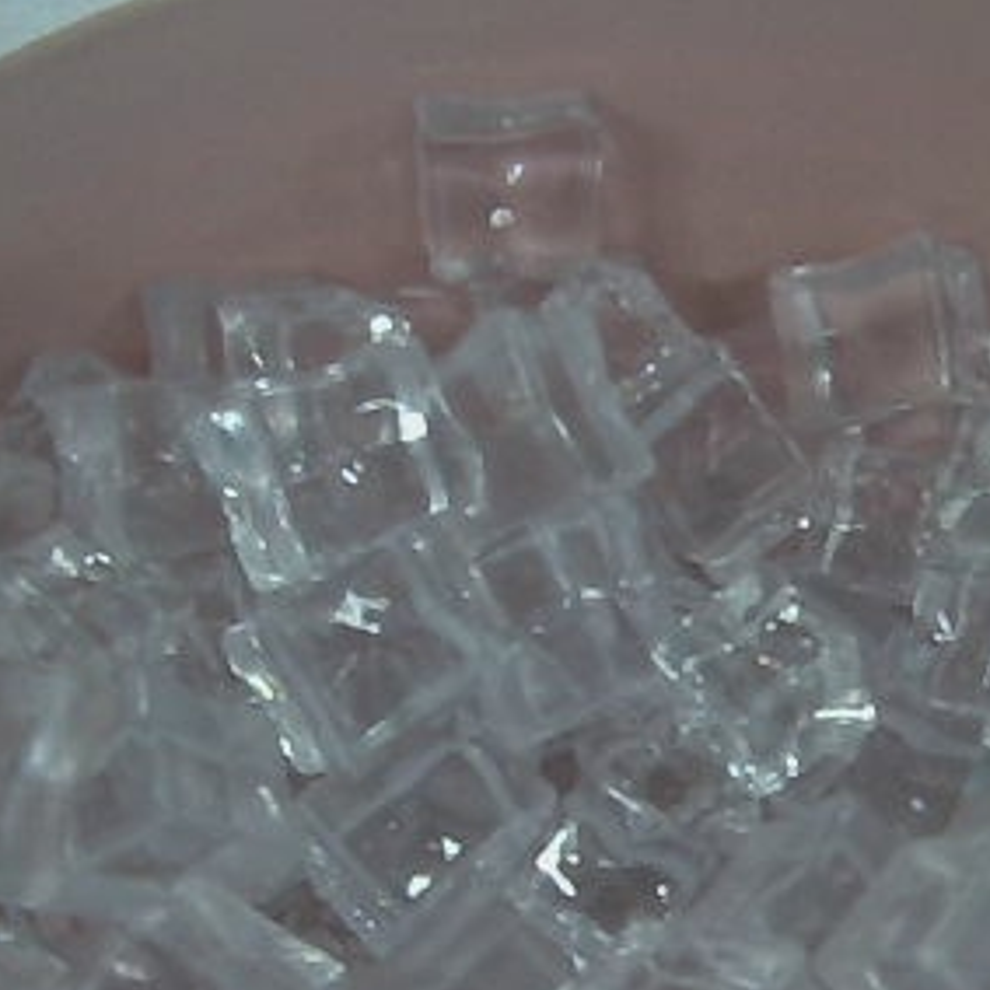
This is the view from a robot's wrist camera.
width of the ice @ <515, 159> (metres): 0.025
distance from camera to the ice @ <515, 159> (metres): 0.225
